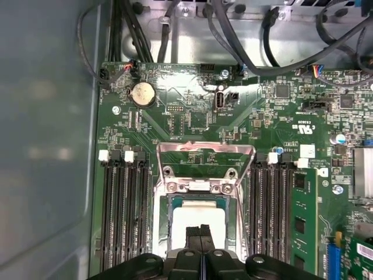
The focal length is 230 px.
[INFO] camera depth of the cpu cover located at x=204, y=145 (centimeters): 20
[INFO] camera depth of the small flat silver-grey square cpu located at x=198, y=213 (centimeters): 19
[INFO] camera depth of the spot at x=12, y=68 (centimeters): 10
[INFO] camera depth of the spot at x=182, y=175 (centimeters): 20
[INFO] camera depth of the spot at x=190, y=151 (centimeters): 20
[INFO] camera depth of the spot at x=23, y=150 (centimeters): 11
